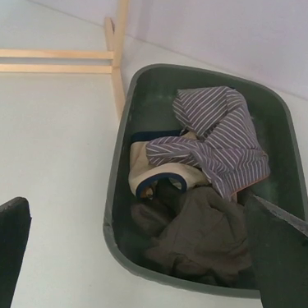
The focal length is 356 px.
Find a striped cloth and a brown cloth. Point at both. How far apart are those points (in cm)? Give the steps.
Striped cloth: pixel (218, 135), depth ≈ 46.5 cm
Brown cloth: pixel (201, 232), depth ≈ 40.7 cm
Offset in the image plane ≈ 12.1 cm
Depth offset = 46.5 - 40.7 = 5.8 cm
Total distance = √(offset in the image plane² + depth offset²) = √(12.1² + 5.8²) = 13.4 cm
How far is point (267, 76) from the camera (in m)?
0.659
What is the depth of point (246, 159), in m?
0.454
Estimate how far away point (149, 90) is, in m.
0.571
